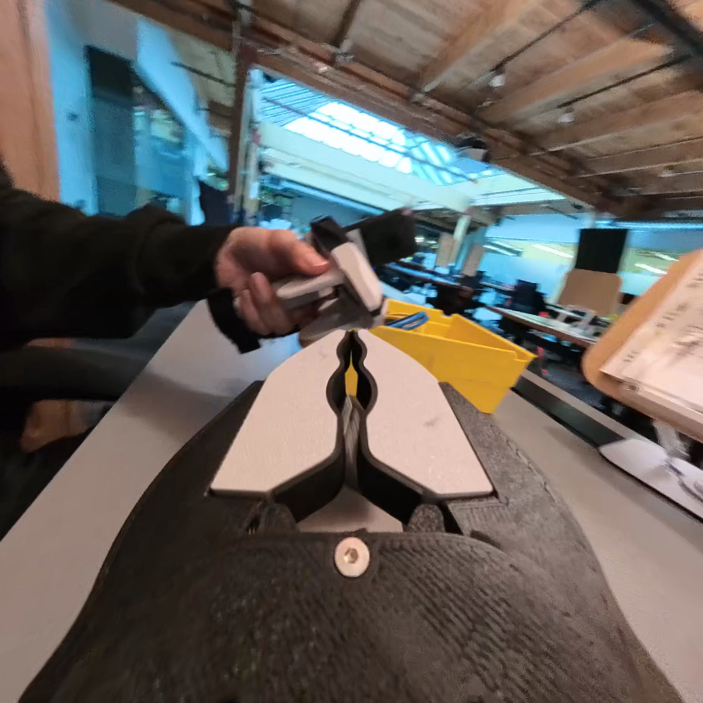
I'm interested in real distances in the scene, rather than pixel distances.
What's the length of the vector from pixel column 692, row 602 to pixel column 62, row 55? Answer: Best guess: 588cm.
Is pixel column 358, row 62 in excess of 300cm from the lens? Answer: yep
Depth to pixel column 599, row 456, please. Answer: Somewhere near 40cm.
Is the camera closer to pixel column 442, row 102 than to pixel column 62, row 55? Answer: nope
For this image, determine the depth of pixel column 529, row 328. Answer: The depth is 215cm.
